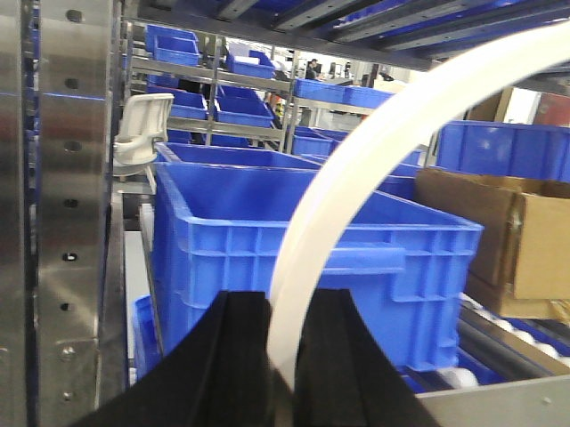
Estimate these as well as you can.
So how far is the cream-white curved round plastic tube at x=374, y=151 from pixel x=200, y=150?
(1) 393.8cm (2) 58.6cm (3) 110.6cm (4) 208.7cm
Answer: (3) 110.6cm
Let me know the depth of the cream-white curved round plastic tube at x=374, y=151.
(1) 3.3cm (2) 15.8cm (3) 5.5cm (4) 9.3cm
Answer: (4) 9.3cm
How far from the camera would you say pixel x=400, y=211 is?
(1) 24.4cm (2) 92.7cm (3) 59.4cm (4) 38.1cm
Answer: (3) 59.4cm
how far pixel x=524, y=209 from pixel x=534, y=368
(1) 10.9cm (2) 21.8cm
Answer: (2) 21.8cm
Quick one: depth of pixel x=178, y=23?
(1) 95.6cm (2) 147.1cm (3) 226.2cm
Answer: (1) 95.6cm
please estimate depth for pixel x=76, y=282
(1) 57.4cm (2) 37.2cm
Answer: (2) 37.2cm
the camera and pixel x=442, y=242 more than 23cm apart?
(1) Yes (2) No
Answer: (1) Yes
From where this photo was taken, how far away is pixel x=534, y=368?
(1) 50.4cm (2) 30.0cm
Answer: (1) 50.4cm
